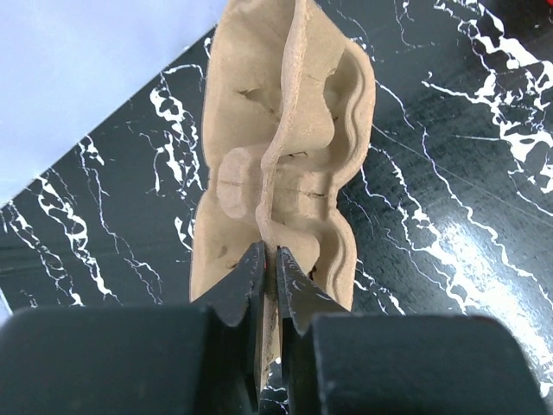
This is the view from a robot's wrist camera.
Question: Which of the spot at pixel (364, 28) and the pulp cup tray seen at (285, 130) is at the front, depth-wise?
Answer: The pulp cup tray seen at (285, 130) is nearer the lens.

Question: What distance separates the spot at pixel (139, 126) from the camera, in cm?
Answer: Somewhere near 32.7 centimetres.

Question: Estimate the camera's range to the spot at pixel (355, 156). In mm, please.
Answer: Depth: 205 millimetres.

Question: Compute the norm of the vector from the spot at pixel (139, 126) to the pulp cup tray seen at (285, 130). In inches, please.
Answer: It's about 9.5 inches.

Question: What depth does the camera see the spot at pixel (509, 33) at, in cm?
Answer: Depth: 25.3 centimetres.

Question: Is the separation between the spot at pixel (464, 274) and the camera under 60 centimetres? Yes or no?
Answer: Yes

